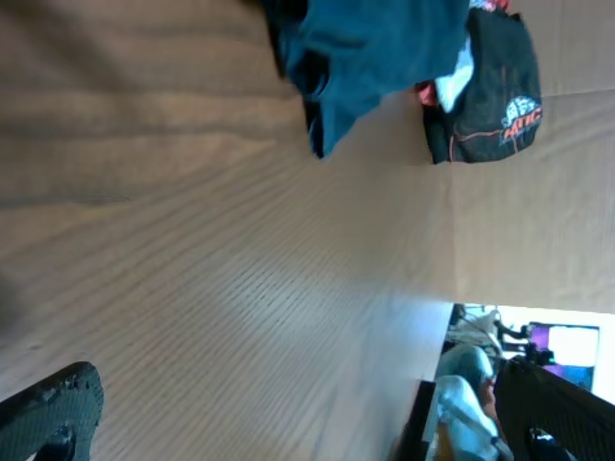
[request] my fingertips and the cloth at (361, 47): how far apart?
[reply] Approximately 18.1 cm
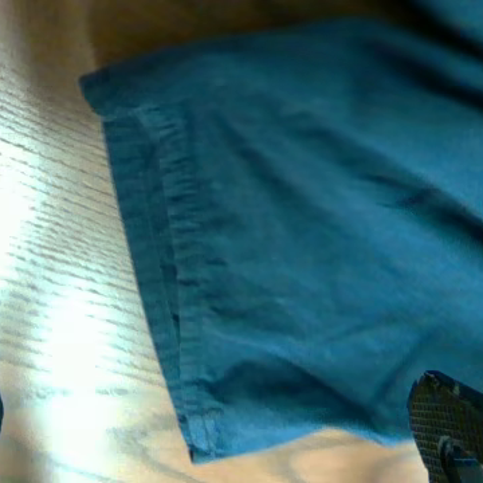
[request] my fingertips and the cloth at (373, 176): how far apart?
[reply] Approximately 15.4 cm
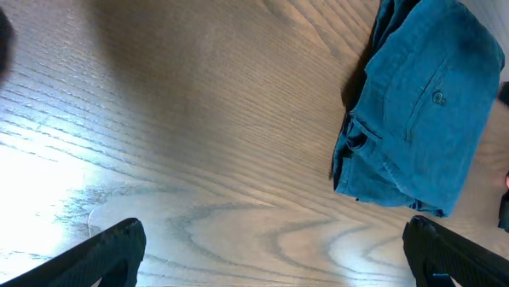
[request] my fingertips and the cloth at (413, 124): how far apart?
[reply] Approximately 33.0 cm
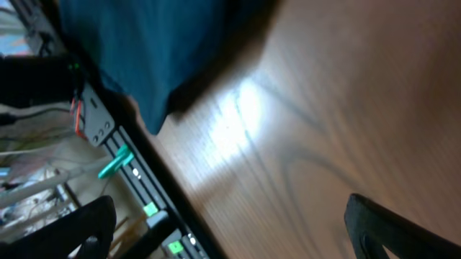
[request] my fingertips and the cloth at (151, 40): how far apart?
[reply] Approximately 15.1 cm
